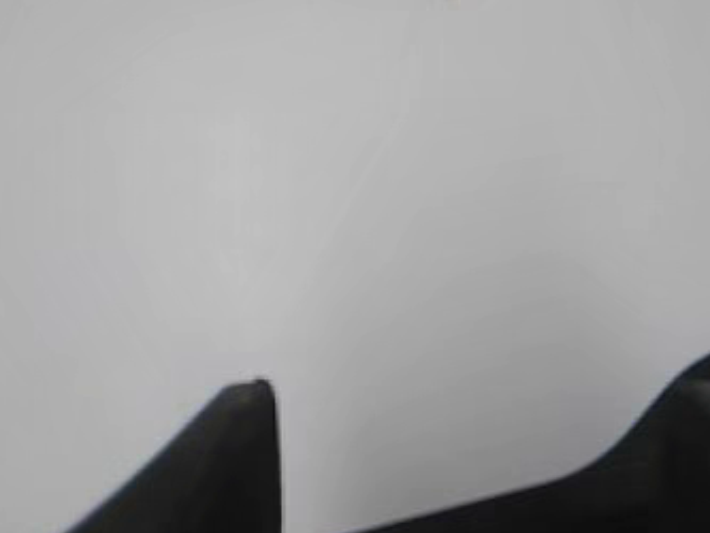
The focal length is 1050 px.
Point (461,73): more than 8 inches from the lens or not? yes
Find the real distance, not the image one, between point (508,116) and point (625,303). 2.7 inches
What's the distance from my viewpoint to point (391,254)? 12.3 inches
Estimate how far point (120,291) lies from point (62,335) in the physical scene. 0.8 inches
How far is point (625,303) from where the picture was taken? 12.1 inches
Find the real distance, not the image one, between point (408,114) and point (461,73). 0.8 inches
